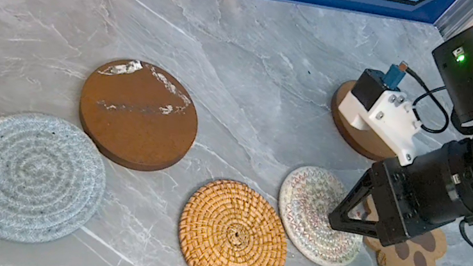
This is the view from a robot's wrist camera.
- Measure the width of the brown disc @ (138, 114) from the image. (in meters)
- Around 0.110m
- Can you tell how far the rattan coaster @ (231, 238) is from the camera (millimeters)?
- Around 396mm
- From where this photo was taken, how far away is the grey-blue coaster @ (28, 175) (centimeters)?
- Around 33.6cm
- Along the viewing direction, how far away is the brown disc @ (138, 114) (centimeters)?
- Around 40.1cm
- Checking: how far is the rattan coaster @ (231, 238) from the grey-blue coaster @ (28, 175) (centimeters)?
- Around 17.5cm
